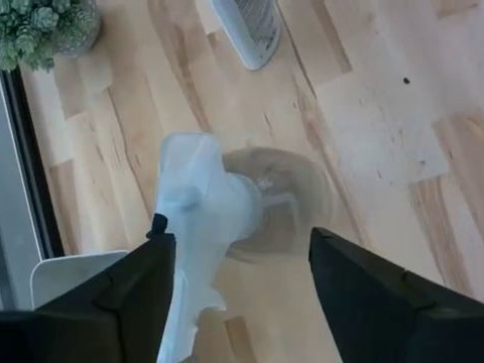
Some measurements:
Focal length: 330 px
The white bottle at <249, 19> is located 24.2 cm from the end effector's fingertips.
